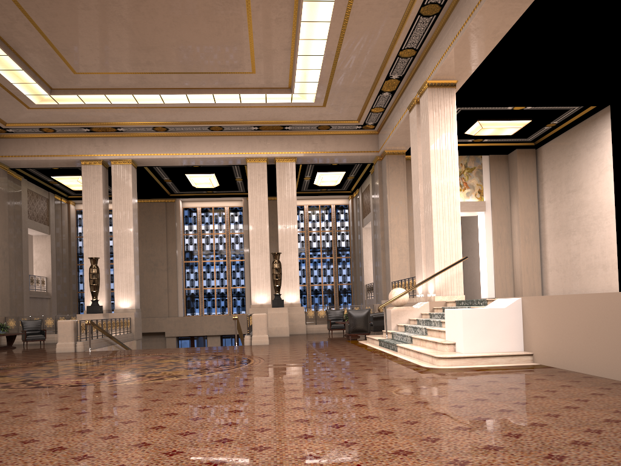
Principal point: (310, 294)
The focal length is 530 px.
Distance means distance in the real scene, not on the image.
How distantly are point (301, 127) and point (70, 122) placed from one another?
7690mm

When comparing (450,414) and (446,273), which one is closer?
(450,414)

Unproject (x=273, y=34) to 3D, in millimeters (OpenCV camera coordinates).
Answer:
(-887, -6181, 12704)

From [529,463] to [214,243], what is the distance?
24.3 metres

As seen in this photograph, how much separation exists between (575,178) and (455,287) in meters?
7.14

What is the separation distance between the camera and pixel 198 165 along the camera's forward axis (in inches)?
786

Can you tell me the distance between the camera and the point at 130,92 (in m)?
15.6

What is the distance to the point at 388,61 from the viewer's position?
13.9 metres

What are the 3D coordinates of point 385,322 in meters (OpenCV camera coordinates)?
(1.71, 0.64, 12.23)

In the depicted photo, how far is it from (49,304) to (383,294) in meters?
14.4

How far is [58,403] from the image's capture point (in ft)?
18.4

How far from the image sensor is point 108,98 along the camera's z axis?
15848 mm

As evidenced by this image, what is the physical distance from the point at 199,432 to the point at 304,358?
18.8ft

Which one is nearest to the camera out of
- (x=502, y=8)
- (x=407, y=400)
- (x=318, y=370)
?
(x=407, y=400)

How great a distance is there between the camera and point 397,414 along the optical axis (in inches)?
174

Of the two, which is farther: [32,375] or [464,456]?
[32,375]

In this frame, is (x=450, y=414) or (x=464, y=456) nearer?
(x=464, y=456)

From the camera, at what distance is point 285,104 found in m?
16.7

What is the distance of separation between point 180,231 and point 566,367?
843 inches

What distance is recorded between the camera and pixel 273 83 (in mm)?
15461

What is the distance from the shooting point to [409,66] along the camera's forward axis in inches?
559

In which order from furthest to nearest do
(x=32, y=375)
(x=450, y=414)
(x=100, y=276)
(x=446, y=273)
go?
(x=100, y=276) > (x=446, y=273) > (x=32, y=375) > (x=450, y=414)

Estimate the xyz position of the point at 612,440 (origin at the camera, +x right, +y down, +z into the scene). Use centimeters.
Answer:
(193, 93, 341)
